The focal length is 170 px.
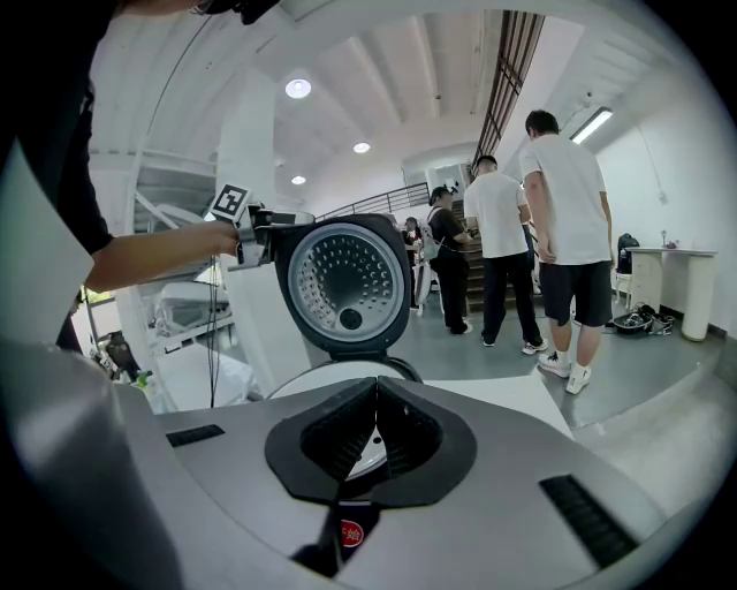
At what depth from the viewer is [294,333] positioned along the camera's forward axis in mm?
870

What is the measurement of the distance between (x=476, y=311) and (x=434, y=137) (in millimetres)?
6718

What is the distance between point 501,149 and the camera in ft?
7.128

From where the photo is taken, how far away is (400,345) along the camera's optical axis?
191.4cm

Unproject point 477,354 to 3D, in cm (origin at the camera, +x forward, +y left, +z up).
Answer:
(137.2, -88.7, -54.4)

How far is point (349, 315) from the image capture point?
34.7 cm

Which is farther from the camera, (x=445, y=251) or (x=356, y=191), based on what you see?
(x=356, y=191)

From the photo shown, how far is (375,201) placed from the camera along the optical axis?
6.233 meters

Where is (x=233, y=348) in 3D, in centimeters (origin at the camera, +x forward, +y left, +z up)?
(244.1, 250.6, -96.8)

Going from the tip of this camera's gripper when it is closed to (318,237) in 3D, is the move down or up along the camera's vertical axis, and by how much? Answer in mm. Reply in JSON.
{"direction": "up", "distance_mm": 154}

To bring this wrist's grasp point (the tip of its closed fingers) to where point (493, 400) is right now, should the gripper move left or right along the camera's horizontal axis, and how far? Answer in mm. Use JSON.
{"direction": "right", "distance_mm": 305}

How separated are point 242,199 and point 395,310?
0.338 metres

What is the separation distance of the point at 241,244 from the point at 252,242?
0.023 meters

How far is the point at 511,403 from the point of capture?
322mm

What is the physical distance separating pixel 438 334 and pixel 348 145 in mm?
7552

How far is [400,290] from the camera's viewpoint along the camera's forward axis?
0.309m

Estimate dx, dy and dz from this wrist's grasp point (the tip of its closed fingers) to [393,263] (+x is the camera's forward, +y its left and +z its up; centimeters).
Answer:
(18.8, -3.5, 10.4)

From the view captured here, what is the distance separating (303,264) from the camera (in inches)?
12.81

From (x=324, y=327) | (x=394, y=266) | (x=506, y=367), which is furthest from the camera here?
(x=506, y=367)

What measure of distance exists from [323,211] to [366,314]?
7522 millimetres

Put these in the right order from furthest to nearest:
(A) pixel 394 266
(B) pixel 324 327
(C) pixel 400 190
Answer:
(C) pixel 400 190, (B) pixel 324 327, (A) pixel 394 266

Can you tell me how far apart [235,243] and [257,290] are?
1.833 ft

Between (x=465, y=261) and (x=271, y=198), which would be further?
(x=465, y=261)

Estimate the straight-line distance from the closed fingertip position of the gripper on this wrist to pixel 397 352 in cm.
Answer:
178.2

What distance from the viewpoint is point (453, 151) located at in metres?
5.153

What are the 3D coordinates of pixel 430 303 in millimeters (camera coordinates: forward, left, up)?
(3194, -998, -201)

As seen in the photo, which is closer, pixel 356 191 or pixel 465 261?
pixel 465 261
